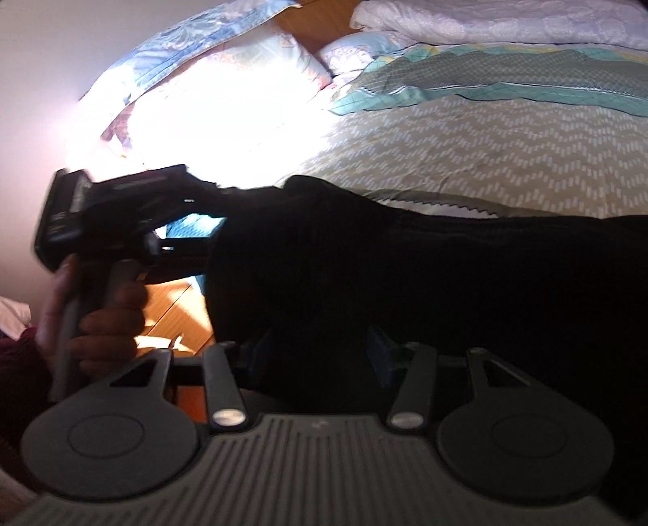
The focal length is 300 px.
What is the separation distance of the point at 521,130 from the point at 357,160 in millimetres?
243

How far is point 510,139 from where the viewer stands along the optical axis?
301mm

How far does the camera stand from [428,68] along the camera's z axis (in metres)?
0.571

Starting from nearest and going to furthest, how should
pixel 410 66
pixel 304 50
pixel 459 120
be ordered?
pixel 459 120, pixel 410 66, pixel 304 50

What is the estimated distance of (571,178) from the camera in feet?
0.708

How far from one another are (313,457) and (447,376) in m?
0.052

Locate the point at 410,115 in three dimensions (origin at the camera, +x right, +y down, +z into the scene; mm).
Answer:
(156, -249, 463)

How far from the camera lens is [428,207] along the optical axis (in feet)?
0.941

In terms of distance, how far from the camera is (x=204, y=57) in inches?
24.86

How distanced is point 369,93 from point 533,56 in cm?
41.7

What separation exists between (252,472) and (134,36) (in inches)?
51.60

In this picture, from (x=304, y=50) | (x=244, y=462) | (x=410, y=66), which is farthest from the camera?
(x=304, y=50)

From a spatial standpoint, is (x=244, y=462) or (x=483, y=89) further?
(x=483, y=89)

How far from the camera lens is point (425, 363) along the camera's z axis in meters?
0.081

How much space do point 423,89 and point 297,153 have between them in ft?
0.953

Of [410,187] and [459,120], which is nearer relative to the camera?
[410,187]

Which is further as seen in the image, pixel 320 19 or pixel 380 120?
pixel 320 19

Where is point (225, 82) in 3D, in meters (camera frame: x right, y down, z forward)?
(-0.250, -0.476, 0.683)

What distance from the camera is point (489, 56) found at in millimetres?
502

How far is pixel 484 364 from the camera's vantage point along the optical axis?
7.7 centimetres

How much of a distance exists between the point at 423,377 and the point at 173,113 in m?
0.809

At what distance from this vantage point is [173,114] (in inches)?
25.47

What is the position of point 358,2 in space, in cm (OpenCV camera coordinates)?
(21.0, -137.0, 115.8)
